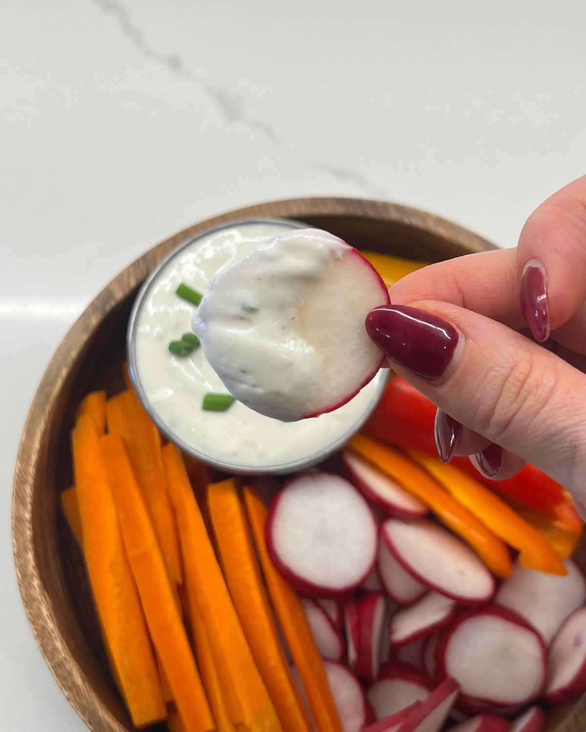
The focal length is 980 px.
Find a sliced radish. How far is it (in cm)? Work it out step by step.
Pixel: (293, 324)
Edges: (246, 405), (341, 239)
Size in the image = √((341 − 246)² + (405 − 239)²) = 191 px
Physical size ≈ 3.9 cm
Depth = focal length × physical size ÷ size in the image = 980 × 3.9 ÷ 191 = 20.0 cm
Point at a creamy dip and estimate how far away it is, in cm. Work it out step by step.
Pixel: (200, 379)
Edges: (156, 272), (286, 469)
Size in the image = √((286 − 156)² + (469 − 272)²) = 236 px
Physical size ≈ 6.9 cm
Depth = focal length × physical size ÷ size in the image = 980 × 6.9 ÷ 236 = 28.7 cm
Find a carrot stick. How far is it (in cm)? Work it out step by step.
Pixel: (147, 473)
Edges: (122, 392), (179, 582)
Size in the image = √((179 − 122)² + (582 − 392)²) = 198 px
Physical size ≈ 5.8 cm
Depth = focal length × physical size ÷ size in the image = 980 × 5.8 ÷ 198 = 28.7 cm
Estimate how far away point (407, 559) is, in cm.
27.6
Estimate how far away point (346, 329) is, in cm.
20.3
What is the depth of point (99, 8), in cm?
38.4
